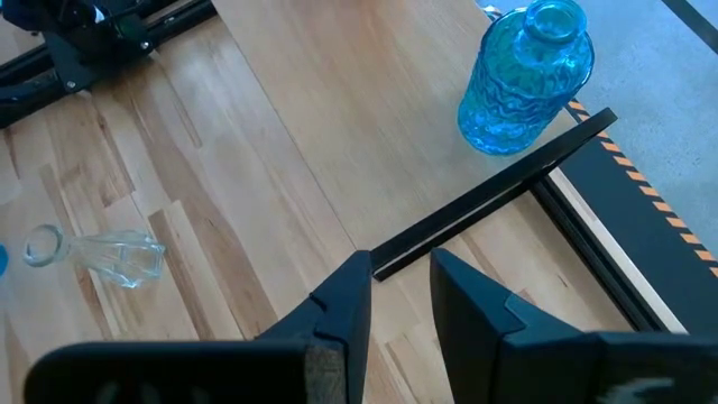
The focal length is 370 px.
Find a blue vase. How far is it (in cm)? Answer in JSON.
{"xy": [534, 61], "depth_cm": 19.1}
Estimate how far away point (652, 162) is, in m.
1.256
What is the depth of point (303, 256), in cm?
42.1
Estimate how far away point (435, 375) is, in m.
0.380
